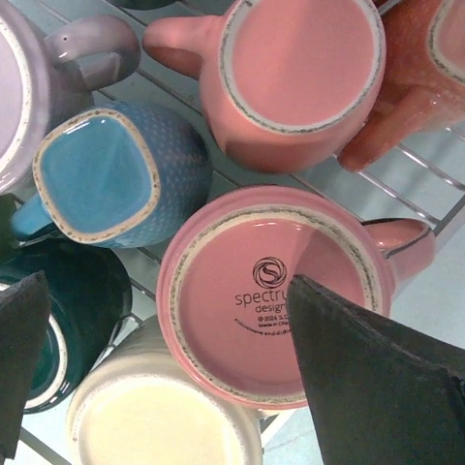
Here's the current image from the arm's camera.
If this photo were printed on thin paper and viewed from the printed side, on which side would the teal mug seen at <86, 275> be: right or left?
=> Left.
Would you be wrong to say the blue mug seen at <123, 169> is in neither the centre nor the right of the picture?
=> No.
